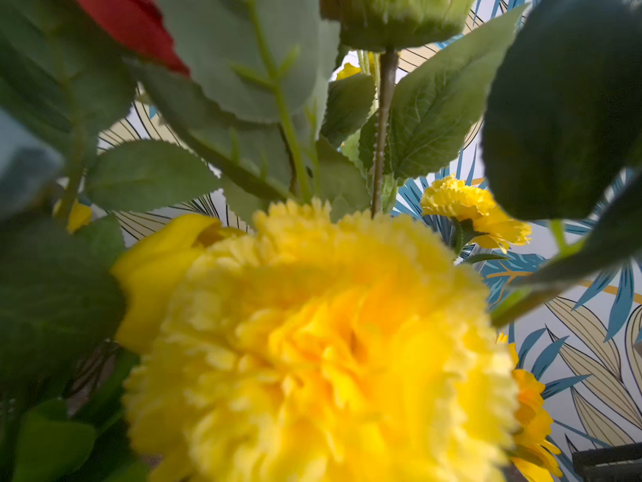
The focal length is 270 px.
In this image, the depth of the surface at 226,150 is roughly 7.1 cm.
The distance from the camera to the surface at 92,188 exceeds that to the surface at 291,71 by 5.5 cm.
From the look of it, the surface at 519,454 is 13.7 cm from the camera.
Of the surface at 471,199 and the surface at 200,228, nearest the camera position is the surface at 200,228.
The surface at 102,195 sits 12.1 cm from the camera.
The straight-line distance between the surface at 226,150 and the surface at 102,195 is 8.4 cm.
The surface at 92,188 and the surface at 291,71 are 10.4 cm apart.
